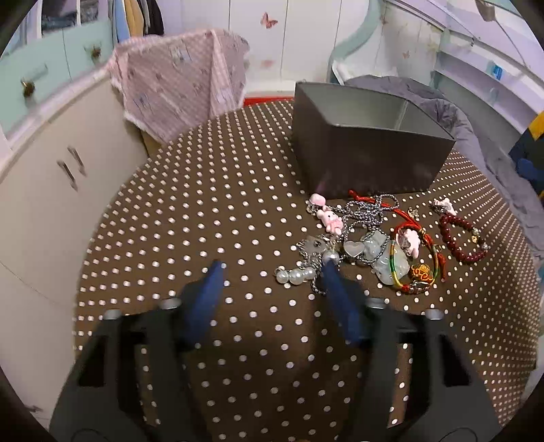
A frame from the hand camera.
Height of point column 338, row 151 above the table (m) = 0.047
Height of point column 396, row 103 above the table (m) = 0.061
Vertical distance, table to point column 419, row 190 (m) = 0.000
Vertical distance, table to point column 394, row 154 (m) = 0.047
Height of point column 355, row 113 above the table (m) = 0.038
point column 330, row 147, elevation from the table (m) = 0.050
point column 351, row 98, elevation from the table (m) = 0.055
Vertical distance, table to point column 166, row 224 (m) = 0.000
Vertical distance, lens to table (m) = 0.121
